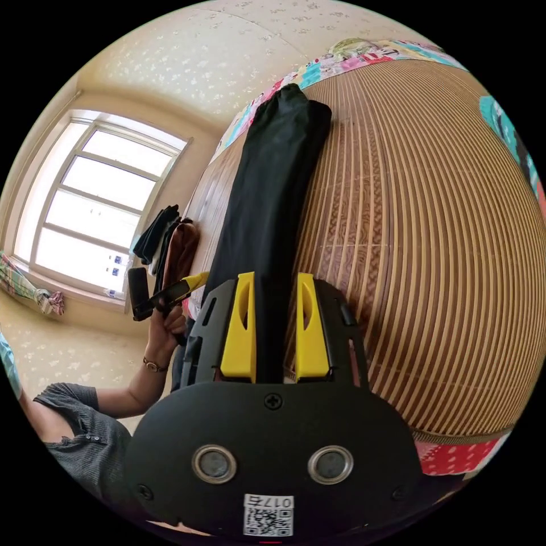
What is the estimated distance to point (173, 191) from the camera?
1403 millimetres

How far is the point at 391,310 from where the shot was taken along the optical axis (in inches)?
4.62

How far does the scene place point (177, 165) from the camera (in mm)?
1343

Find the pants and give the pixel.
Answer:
(267,187)

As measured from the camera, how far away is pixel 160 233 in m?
0.767

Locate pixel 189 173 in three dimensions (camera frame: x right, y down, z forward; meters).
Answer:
(-0.990, -1.236, 1.460)

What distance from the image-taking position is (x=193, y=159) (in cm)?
143.4

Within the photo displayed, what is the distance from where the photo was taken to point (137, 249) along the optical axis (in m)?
0.729

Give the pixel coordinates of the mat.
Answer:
(426,256)

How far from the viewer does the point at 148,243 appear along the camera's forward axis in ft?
2.398

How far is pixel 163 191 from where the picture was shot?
1.336m
